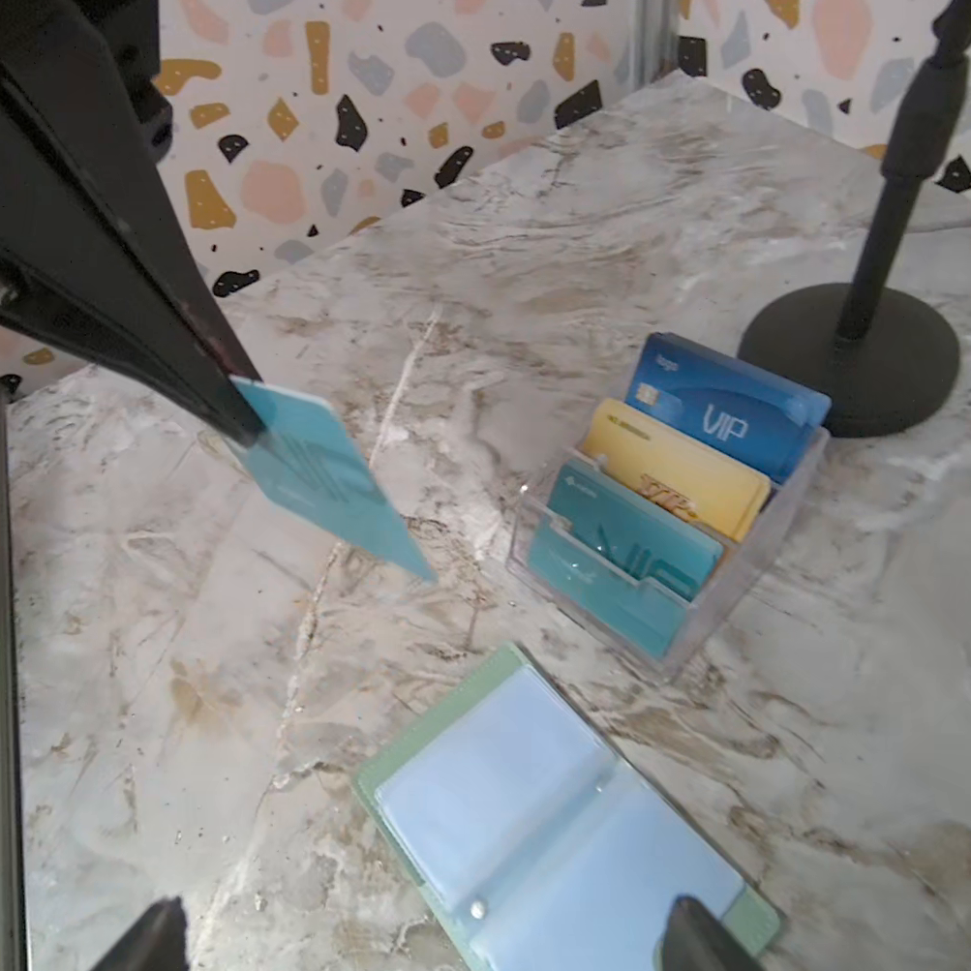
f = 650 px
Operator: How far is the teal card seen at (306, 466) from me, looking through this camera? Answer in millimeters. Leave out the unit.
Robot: 165
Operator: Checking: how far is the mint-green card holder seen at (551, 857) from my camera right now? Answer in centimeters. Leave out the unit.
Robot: 27.2
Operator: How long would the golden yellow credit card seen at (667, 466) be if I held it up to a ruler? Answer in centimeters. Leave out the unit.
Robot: 8.9
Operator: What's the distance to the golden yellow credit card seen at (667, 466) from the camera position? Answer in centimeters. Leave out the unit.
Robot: 31.4
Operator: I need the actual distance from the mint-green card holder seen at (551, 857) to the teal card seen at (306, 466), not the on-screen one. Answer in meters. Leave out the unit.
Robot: 0.193
